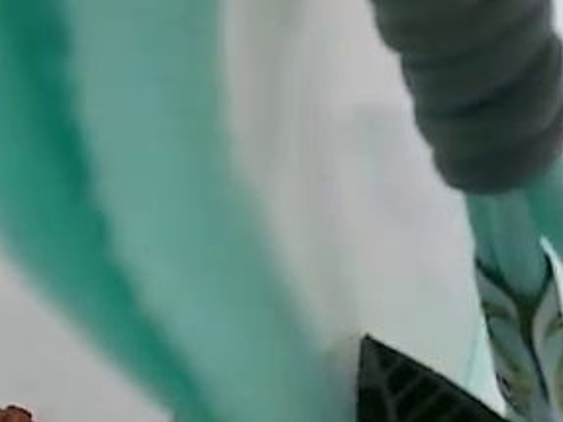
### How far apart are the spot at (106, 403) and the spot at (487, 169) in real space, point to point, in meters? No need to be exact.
0.16

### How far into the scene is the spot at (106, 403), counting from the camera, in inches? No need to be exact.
9

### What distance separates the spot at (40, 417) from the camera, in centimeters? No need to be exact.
23

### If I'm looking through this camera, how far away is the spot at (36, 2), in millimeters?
76

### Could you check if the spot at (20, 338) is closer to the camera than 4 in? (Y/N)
N

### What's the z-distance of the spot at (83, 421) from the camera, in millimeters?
232

